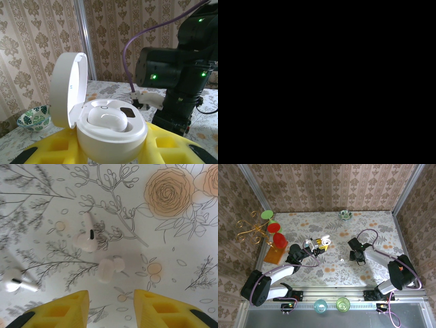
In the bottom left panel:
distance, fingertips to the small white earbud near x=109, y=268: 3 centimeters
